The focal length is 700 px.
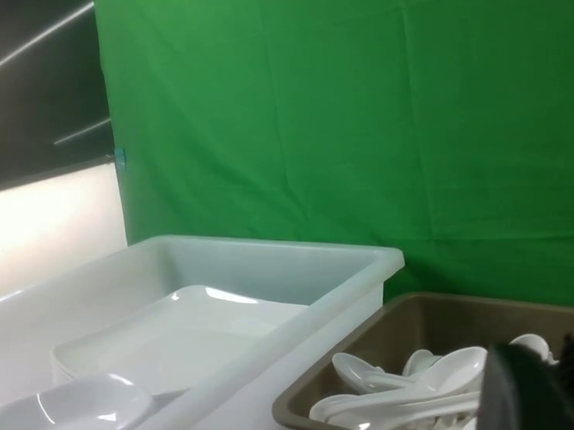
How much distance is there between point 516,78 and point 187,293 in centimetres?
48.0

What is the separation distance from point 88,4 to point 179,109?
0.699ft

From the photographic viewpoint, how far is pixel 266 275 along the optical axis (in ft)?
2.967

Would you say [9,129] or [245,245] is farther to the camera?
[9,129]

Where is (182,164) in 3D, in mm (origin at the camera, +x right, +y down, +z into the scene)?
(-145, -70, 975)

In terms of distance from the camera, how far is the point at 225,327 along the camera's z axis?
841 mm

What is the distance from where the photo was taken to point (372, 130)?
31.39 inches

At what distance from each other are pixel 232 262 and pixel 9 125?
0.787 m

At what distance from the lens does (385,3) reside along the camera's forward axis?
744 mm

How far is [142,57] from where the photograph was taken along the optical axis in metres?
0.963

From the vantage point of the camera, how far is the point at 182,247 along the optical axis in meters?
0.980

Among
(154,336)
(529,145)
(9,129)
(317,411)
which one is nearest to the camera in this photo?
(317,411)

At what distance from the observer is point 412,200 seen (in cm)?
79.4

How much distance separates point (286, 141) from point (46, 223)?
1206 mm

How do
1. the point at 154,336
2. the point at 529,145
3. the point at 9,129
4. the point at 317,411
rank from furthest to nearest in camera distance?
1. the point at 9,129
2. the point at 154,336
3. the point at 529,145
4. the point at 317,411

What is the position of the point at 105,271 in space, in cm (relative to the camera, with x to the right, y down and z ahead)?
(-23.6, 7.3, 91.6)

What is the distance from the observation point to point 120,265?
0.937 m

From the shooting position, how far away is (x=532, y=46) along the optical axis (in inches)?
26.56

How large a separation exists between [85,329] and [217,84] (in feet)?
1.156

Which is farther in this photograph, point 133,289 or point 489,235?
point 133,289

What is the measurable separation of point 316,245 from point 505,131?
0.264 meters

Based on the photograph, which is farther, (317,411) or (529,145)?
(529,145)

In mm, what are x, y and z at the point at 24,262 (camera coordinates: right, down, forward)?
(-695, 127, 1872)
